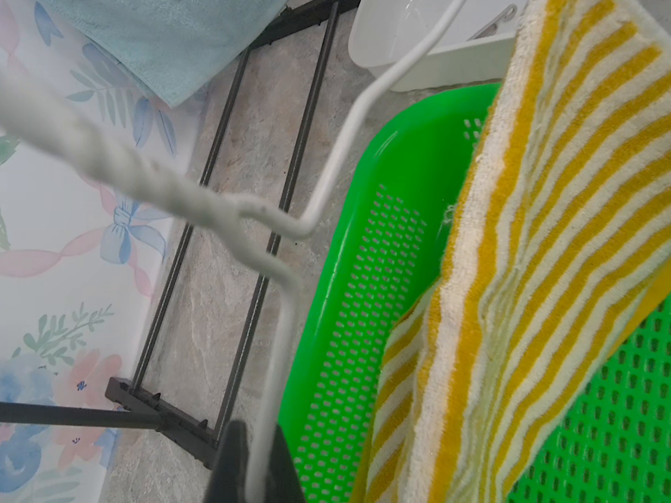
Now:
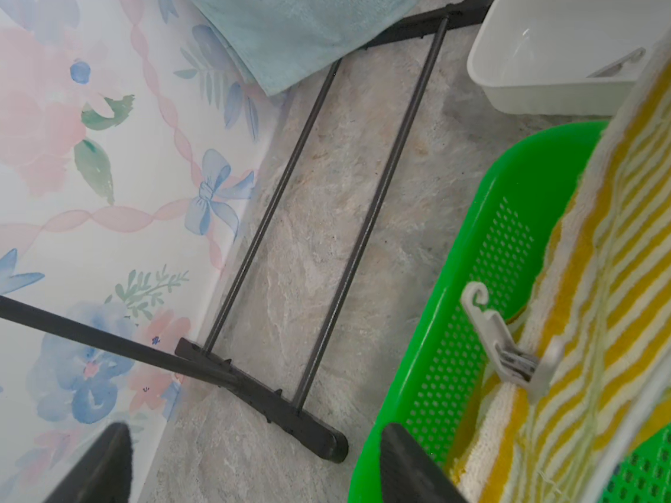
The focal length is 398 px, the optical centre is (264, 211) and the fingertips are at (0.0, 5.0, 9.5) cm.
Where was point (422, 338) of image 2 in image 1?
[305, 355]
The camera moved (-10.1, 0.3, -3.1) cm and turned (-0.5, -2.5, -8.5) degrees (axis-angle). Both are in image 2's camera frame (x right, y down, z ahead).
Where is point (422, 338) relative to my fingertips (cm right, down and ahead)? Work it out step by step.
Same point in image 1: (305, 355)
Lens distortion: small
With the camera's turn undone = (305, 355) rotated by (0.5, 2.5, 8.5) degrees = (301, 357)
Shift in x = 301 - 422 = -121 px
Pixels from centre = 301 - 264 = 37 px
Depth = (focal length * move right - pixels from centre * move ahead) / shift = (398 * (-10.1) - 37 * (-3.1)) / (-121) = (-4019.8 - (-114.7)) / (-121) = -3905.1 / (-121) = 32.3 cm
Right of the camera: about 12.9 cm
Down from the camera: about 9.6 cm
From the fingertips = (right, down, depth) - fingertips = (12.9, 9.6, 32.3) - (0.0, 5.0, 9.5) = (12.9, 4.6, 22.8) cm
Between the fingers? no
